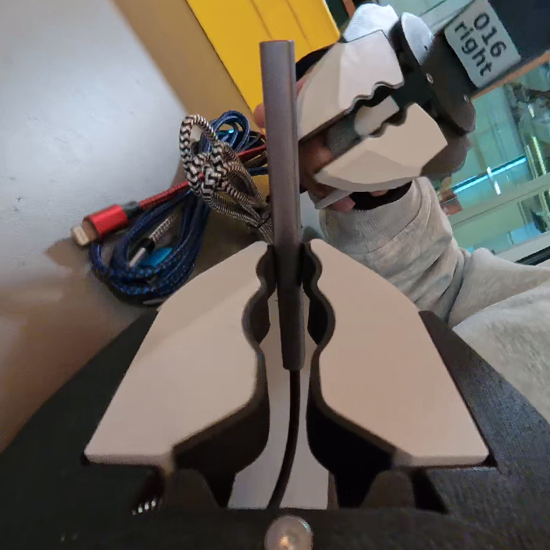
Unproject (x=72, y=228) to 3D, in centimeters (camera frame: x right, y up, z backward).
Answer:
(-6.9, 1.6, -14.0)

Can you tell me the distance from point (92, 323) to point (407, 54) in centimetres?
19.1

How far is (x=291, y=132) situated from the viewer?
109 mm

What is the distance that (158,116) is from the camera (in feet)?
0.742

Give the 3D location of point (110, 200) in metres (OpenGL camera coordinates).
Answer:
(-0.066, 0.030, -0.164)

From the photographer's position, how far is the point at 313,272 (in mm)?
111

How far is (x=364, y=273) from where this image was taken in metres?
0.105

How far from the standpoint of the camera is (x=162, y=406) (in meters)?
0.073

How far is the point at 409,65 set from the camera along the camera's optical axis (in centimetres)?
20.2

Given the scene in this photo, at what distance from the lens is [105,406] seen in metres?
0.074

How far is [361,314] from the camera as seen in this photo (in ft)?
0.300

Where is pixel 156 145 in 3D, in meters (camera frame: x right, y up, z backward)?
(-0.061, 0.067, -0.211)

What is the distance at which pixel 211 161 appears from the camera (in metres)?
0.141
